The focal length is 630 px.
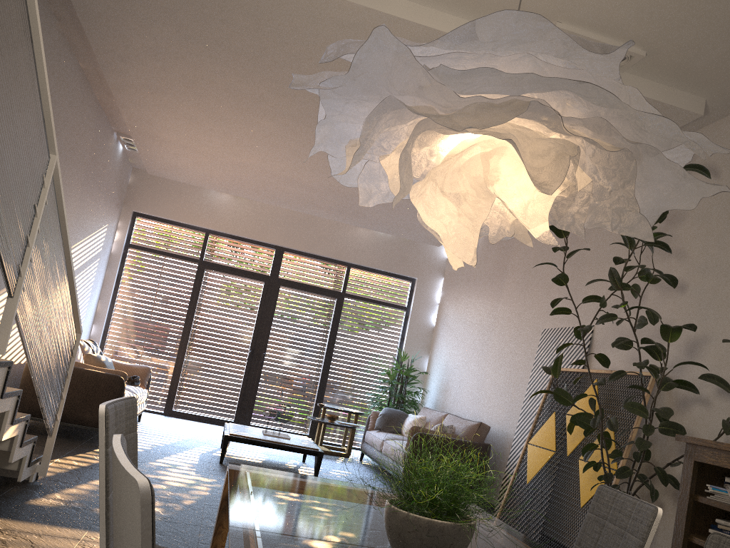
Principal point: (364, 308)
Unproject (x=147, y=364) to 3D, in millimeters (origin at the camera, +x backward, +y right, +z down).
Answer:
(-9542, -3281, 838)

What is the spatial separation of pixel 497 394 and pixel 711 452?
393cm

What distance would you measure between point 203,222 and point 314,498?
8231 millimetres

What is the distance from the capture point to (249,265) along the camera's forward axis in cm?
996

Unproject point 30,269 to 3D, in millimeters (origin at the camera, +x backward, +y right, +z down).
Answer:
(-3113, -1651, -194)

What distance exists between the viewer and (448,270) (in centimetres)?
1029

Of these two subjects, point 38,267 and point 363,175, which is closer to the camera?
point 363,175

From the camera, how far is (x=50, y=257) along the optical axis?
11.2 feet

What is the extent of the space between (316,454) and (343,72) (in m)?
5.50

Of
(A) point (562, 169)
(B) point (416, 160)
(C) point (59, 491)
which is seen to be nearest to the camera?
(A) point (562, 169)

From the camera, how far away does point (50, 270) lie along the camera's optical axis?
345cm

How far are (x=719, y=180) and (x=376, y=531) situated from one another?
4.14 metres

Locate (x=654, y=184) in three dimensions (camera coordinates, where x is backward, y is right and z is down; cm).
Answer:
(-166, 76, -33)

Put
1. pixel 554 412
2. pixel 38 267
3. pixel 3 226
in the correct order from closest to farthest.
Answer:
pixel 3 226
pixel 38 267
pixel 554 412

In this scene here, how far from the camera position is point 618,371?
14.3 feet

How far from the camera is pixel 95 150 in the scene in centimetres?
734

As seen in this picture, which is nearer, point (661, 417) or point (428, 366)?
point (661, 417)

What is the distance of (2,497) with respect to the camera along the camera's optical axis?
12.4ft

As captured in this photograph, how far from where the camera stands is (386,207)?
844 centimetres

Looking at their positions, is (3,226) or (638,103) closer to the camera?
(638,103)

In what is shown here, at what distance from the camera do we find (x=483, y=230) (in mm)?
1987

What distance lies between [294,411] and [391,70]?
8926 millimetres

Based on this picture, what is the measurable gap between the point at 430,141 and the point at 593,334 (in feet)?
15.0
